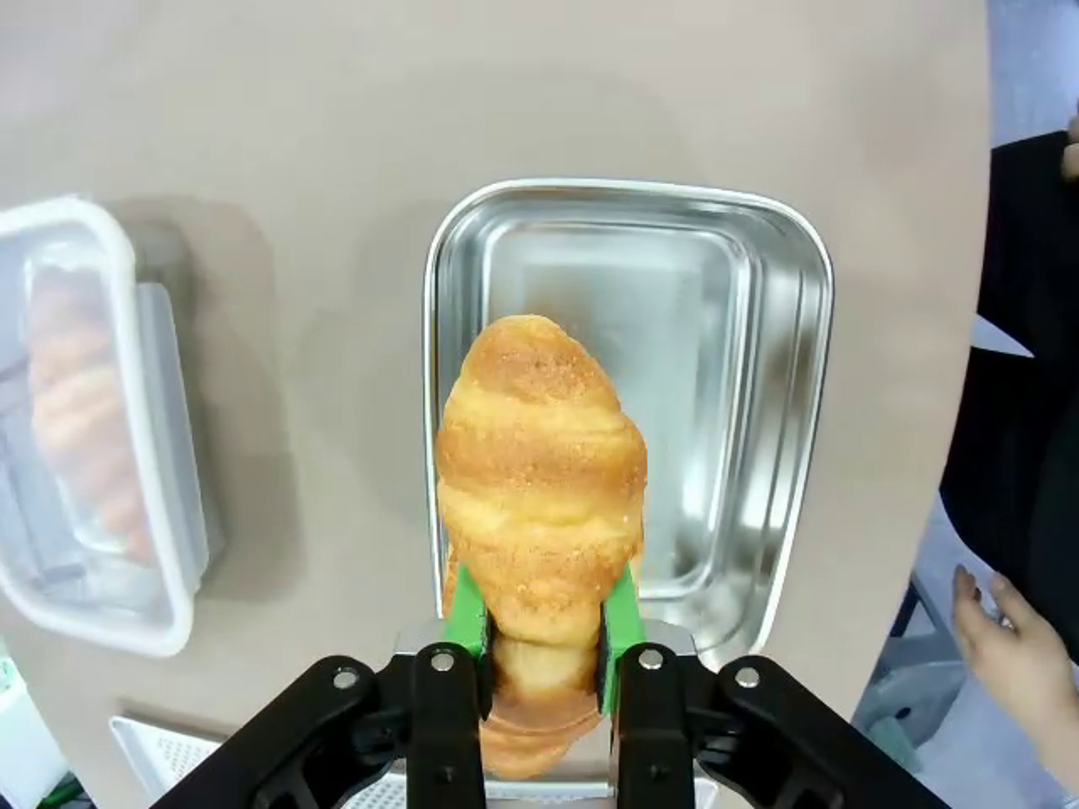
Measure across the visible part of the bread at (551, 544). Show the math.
Actual span ≈ 3.9 cm
Endpoints: (450, 552), (640, 537)
Apparent span = √((640 − 450)² + (552 − 537)²) = 191 px
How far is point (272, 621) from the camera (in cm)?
28.4
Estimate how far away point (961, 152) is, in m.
0.207
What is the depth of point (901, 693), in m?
0.910
